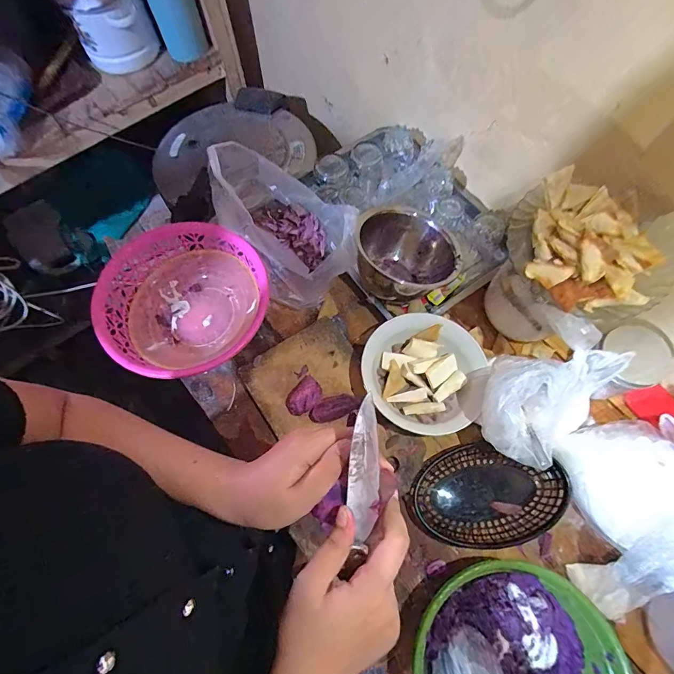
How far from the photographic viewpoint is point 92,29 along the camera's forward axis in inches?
32.21

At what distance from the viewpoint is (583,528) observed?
1.780ft

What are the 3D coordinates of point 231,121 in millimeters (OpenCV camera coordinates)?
(-249, -506, 909)

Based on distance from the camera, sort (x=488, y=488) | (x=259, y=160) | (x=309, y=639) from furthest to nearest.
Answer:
(x=259, y=160) > (x=488, y=488) > (x=309, y=639)

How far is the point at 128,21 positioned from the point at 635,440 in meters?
1.182

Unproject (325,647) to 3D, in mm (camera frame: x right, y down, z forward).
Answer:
(-8, 208, 249)

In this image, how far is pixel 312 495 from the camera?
281mm

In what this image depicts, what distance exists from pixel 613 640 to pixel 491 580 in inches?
5.33

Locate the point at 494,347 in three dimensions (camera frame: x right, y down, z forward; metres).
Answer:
(0.266, 0.019, 0.648)

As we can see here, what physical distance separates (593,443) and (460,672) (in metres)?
0.330

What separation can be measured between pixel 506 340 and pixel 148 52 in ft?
3.390

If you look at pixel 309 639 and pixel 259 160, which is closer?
pixel 309 639

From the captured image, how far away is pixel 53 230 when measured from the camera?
3.974 feet

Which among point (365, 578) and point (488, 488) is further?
point (488, 488)

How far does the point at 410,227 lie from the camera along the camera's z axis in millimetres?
632

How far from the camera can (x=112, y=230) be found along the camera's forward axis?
1.288 m

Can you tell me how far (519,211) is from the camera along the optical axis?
477mm

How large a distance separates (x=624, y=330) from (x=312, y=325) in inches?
18.03

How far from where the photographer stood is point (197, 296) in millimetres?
658

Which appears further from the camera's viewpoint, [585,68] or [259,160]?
[259,160]

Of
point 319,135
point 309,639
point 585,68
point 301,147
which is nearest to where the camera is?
point 309,639

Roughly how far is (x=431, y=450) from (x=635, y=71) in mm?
520

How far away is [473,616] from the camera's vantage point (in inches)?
18.95
